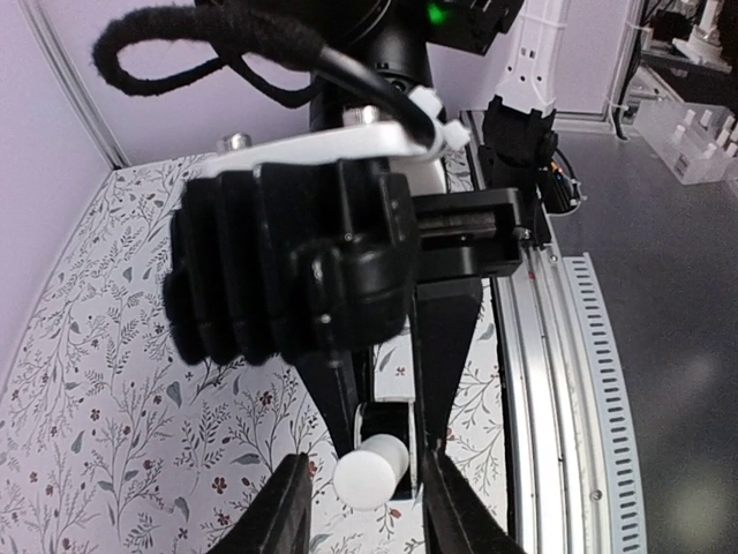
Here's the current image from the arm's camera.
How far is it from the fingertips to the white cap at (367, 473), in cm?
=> 1.0 cm.
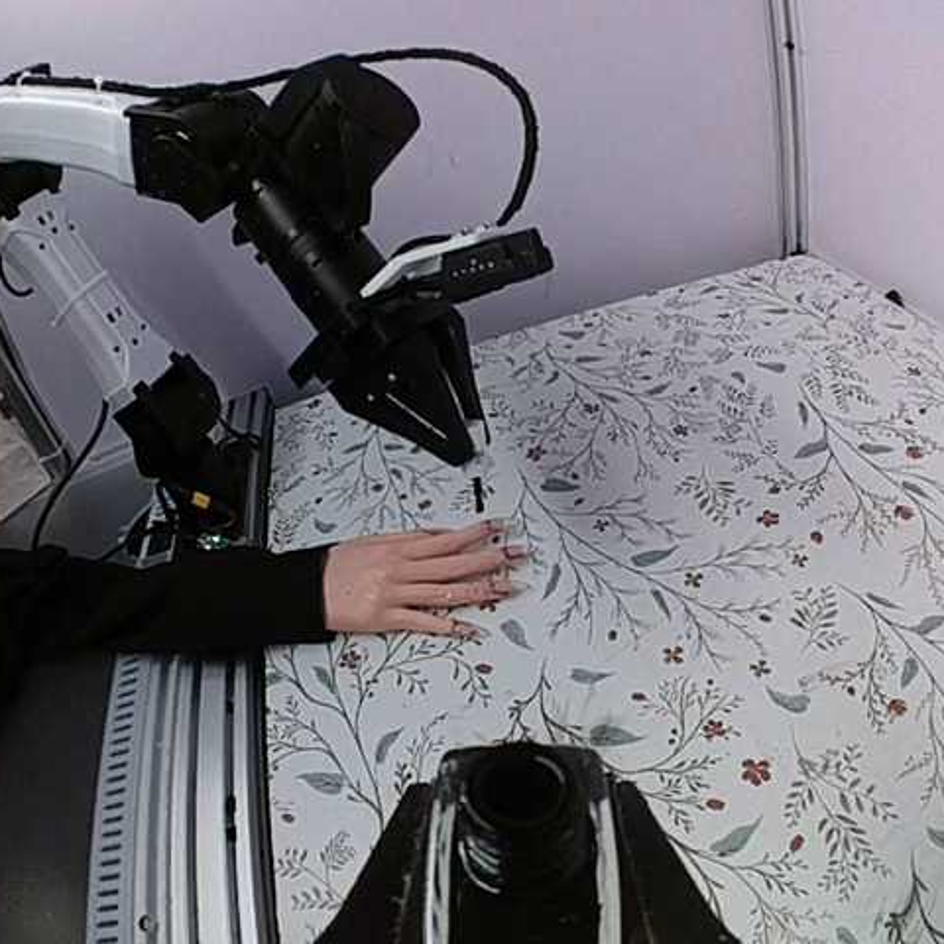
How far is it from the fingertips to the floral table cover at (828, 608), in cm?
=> 36.0 cm.
